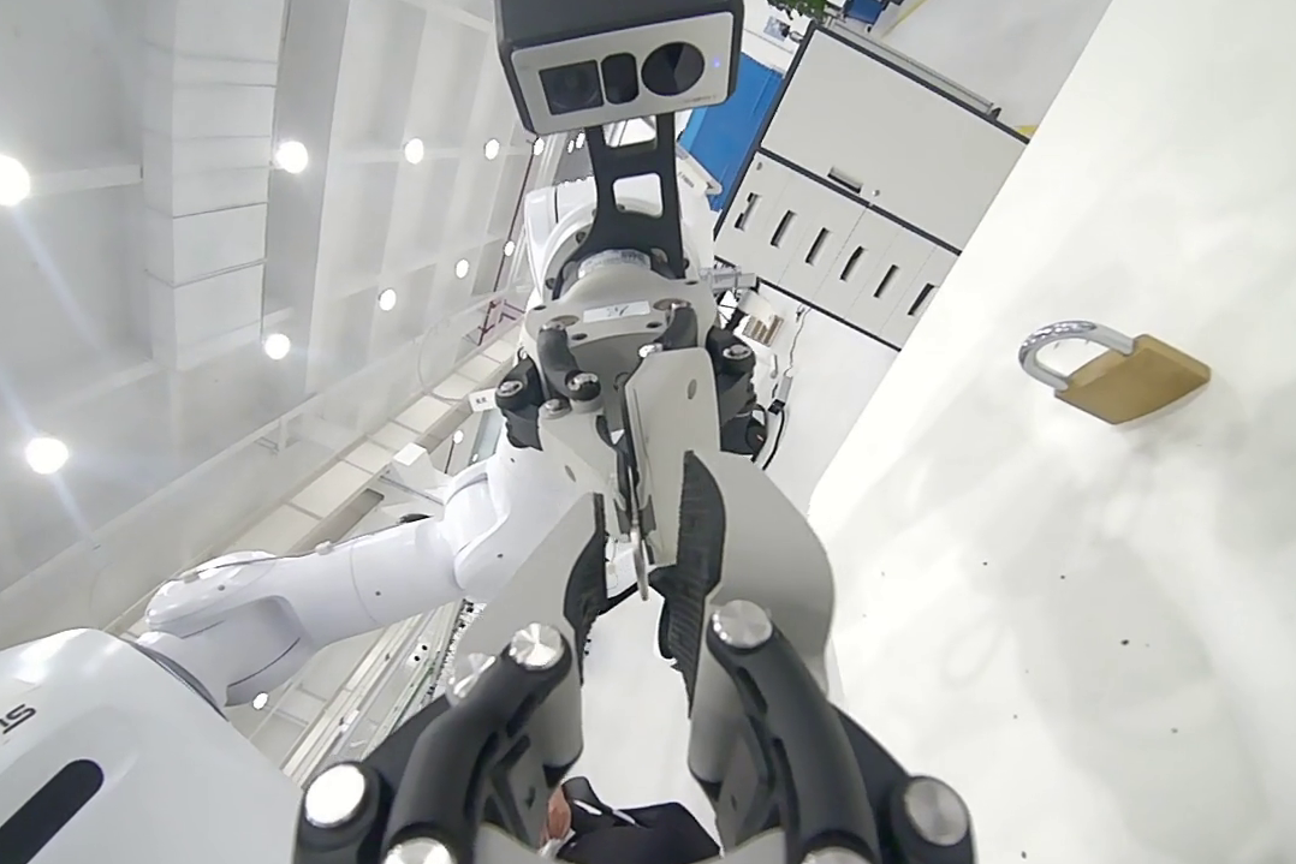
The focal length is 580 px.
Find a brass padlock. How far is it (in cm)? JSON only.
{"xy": [1141, 376], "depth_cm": 22.7}
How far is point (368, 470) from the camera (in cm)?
587.7
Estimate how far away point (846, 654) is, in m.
0.406
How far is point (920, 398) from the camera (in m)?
0.446
